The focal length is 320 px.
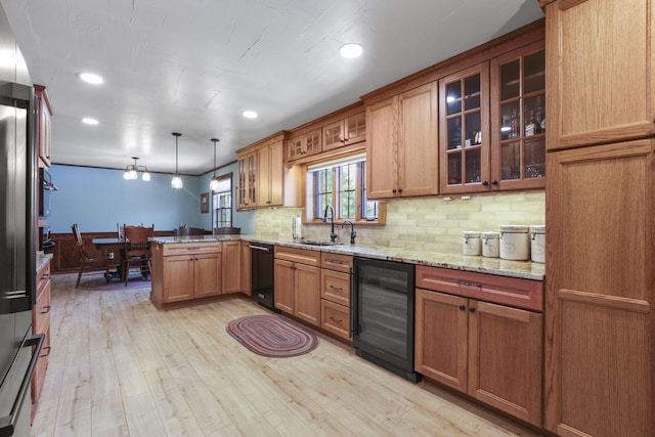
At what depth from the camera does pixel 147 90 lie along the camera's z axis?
9.92 ft

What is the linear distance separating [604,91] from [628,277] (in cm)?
86

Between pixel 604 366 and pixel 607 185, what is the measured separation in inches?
32.9

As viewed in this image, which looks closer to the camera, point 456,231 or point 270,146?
point 456,231

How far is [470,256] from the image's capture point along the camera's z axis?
2.44 m

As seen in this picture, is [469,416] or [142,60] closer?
[469,416]

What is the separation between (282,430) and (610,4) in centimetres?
267

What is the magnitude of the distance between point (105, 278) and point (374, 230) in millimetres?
5308

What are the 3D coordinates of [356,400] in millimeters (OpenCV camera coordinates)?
(188, 1174, 2080)

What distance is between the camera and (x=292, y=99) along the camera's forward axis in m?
3.26

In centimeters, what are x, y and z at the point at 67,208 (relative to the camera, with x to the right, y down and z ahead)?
(-569, -22, 705)

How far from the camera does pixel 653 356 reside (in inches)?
53.8

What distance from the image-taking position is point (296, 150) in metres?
4.29

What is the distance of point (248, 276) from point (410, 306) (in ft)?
8.91

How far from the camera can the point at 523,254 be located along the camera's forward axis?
7.08ft

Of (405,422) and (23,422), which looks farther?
(405,422)

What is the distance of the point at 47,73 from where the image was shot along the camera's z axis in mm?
2629

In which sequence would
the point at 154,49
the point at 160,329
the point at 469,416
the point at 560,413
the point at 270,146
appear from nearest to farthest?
the point at 560,413, the point at 469,416, the point at 154,49, the point at 160,329, the point at 270,146

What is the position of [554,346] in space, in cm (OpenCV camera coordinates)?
(114, 65, 163)

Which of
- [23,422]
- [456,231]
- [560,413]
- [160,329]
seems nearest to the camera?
[23,422]

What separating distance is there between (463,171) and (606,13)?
112cm

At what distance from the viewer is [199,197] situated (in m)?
8.57

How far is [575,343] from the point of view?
1.56 metres
